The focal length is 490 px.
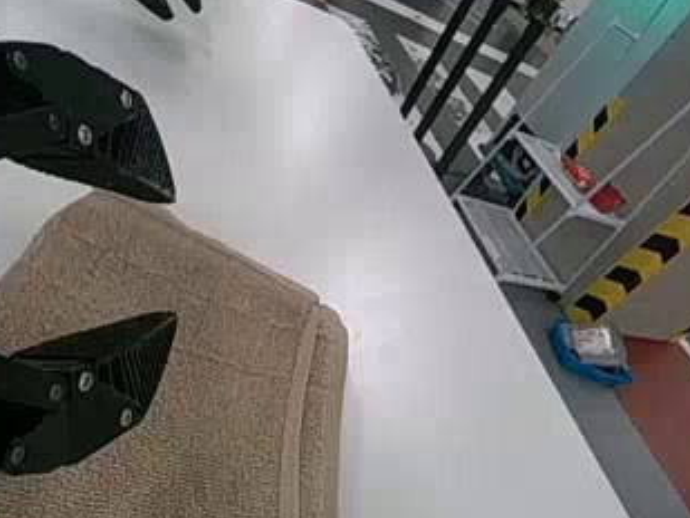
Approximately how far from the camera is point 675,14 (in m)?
1.995

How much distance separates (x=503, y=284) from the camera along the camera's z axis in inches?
84.32

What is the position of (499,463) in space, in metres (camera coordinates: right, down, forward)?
(0.107, 0.142, 0.338)

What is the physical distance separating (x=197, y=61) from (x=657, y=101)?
2092 millimetres

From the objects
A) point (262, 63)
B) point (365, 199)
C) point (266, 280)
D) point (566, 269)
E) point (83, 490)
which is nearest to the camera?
point (83, 490)

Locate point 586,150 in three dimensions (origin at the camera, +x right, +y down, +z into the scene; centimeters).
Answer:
(113.6, -51.1, 227.2)

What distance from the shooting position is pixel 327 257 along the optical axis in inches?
16.31

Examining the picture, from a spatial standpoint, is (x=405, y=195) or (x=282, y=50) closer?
(x=405, y=195)

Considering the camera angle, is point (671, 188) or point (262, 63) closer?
point (262, 63)

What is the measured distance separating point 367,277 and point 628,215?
77.10 inches

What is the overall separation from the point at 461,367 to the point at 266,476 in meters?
0.195

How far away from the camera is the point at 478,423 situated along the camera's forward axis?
13.99 inches

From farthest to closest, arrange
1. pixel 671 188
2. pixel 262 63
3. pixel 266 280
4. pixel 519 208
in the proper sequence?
1. pixel 519 208
2. pixel 671 188
3. pixel 262 63
4. pixel 266 280

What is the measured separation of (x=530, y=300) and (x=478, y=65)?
353.6 centimetres

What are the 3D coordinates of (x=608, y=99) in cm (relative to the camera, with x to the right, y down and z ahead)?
(120.7, -73.2, 220.3)

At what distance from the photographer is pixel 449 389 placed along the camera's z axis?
1.204 ft

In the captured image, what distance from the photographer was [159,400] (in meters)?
0.253

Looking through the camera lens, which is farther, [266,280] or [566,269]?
[566,269]

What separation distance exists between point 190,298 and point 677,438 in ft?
7.391

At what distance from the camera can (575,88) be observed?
7.823 feet

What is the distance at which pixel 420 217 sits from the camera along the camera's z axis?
0.533 metres

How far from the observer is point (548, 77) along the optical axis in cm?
258.8

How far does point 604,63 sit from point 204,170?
2424mm
